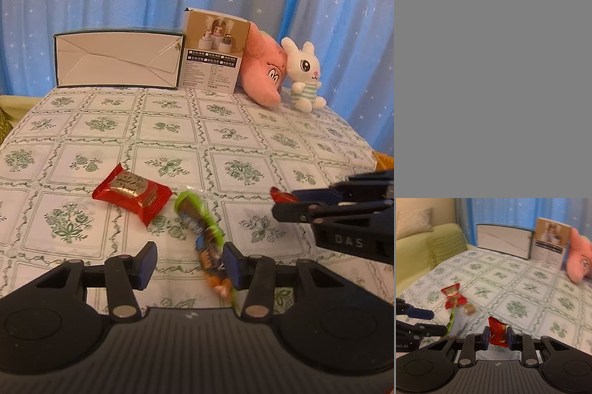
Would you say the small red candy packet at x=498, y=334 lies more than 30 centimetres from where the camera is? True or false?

false

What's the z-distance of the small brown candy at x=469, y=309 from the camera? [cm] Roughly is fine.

23

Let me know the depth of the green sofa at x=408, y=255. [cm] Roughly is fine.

83

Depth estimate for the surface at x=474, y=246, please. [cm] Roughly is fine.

113

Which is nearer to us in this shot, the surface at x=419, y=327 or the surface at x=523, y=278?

surface at x=419, y=327

